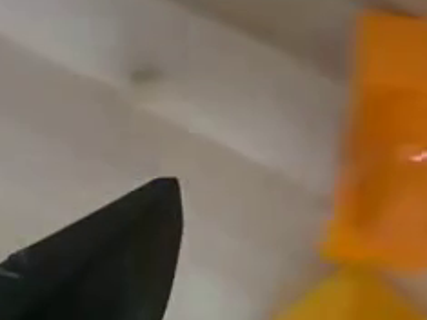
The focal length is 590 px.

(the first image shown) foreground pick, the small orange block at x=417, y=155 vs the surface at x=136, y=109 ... The small orange block at x=417, y=155
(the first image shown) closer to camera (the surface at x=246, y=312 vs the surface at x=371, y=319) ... The surface at x=371, y=319
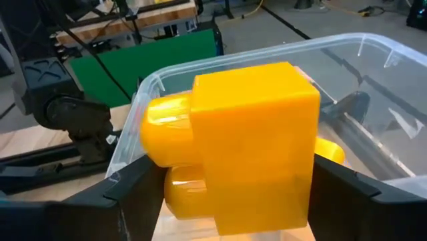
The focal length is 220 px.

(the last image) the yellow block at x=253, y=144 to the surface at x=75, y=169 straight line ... 0.36 meters
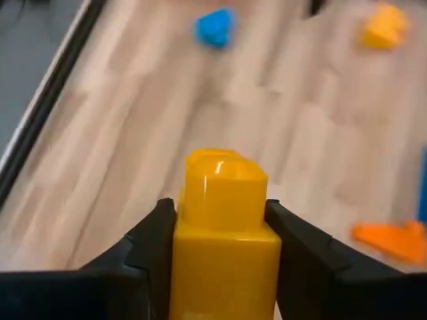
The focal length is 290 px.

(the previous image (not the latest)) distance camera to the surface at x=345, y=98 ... 0.28 meters
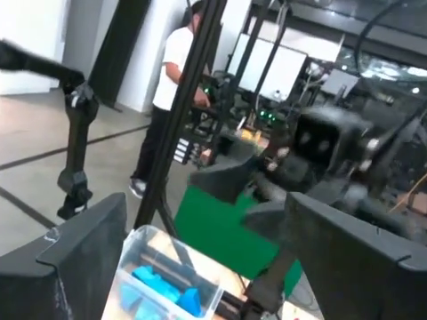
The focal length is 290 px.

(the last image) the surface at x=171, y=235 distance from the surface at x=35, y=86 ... 4.20 meters
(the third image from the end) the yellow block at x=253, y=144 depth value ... 0.07 meters
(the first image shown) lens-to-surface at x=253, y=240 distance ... 0.19 meters
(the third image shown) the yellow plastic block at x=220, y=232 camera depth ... 0.08 meters
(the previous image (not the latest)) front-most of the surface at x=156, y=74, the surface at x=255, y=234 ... The surface at x=255, y=234
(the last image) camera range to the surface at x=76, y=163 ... 0.82 meters
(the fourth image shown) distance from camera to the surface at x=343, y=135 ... 0.24 meters
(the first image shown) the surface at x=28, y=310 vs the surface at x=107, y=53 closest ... The surface at x=28, y=310
